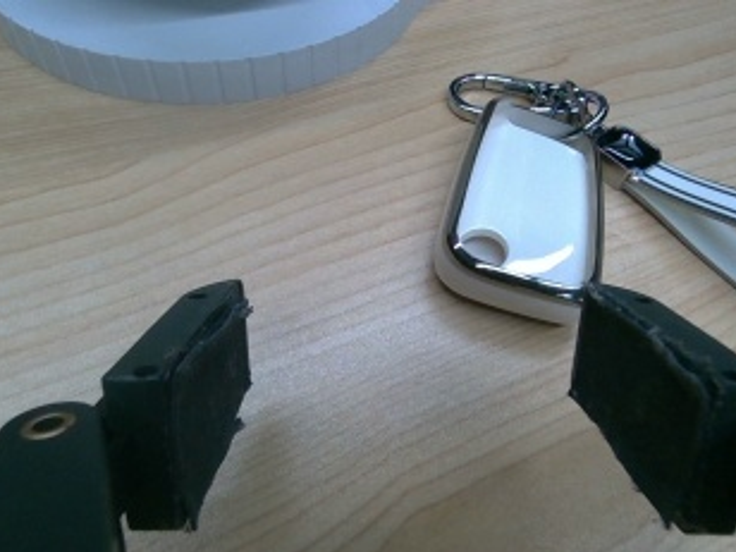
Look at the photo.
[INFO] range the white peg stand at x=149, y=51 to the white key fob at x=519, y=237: 0.13 m
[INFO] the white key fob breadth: 0.04 m
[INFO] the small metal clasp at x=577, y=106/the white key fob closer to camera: the white key fob
